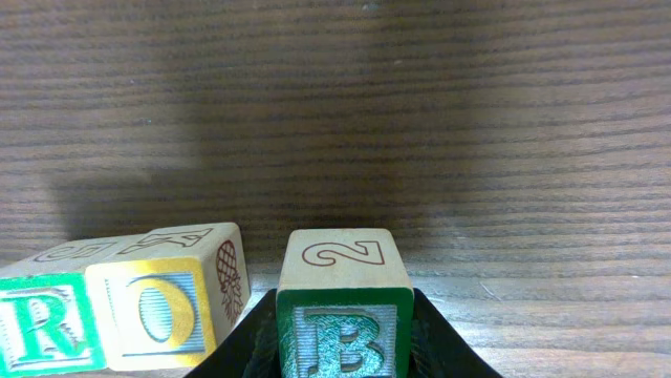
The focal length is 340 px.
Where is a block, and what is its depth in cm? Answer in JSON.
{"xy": [346, 295], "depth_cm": 7.3}
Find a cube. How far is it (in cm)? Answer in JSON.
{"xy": [49, 340], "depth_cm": 8.5}
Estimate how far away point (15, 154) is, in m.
0.11
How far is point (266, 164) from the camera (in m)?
0.11
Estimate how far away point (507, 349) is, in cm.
11.7
